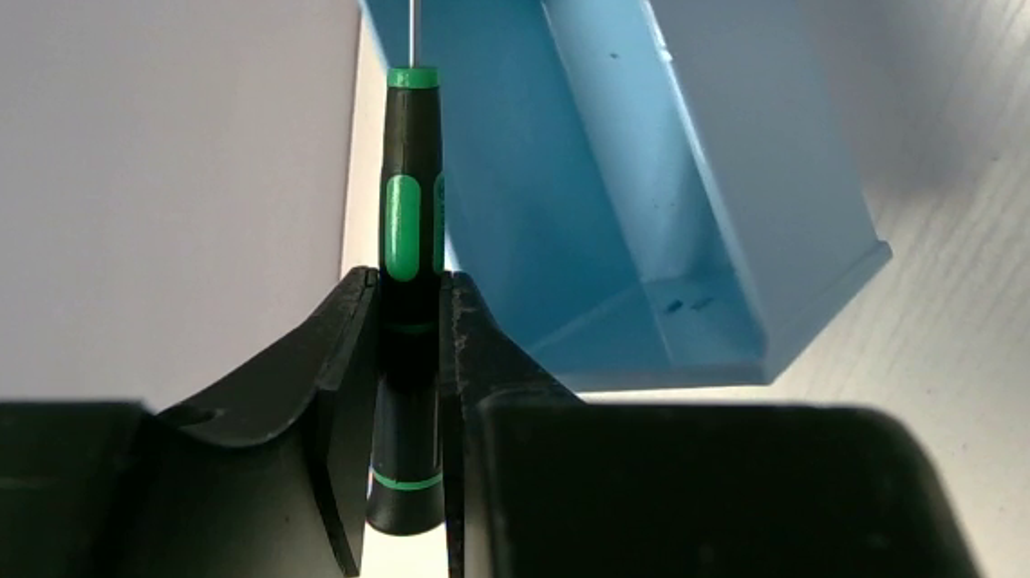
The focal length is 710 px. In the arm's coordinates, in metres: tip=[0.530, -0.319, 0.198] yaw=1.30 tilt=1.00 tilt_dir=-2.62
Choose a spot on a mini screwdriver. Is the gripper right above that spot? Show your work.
Mini screwdriver: pixel (402, 219)
Spot straight below the gripper: (655, 209)
Gap right in the picture ≈ 0.007 m (as if seen from straight overhead; perspective puts the point's pixel left of the landing spot)
Gap up in the picture ≈ 0.016 m
Picture right, in the arm's axes = (cos(yaw), sin(yaw)) = (cos(1.30), sin(1.30)) = (0.267, 0.964)
Picture up, in the arm's axes = (-sin(yaw), cos(yaw)) = (-0.964, 0.267)
Move = gap right × picture right + gap up × picture up = 0.007 × (0.267, 0.964) + 0.016 × (-0.964, 0.267) = (-0.014, 0.011) m
Target = tip + move = (0.530, -0.319) + (-0.014, 0.011) = (0.516, -0.308) m
Distance to move = √((-0.014)² + 0.011²) = 0.018 m
Lined up (within 0.02 m)? 0.018 < 0.02, so yes
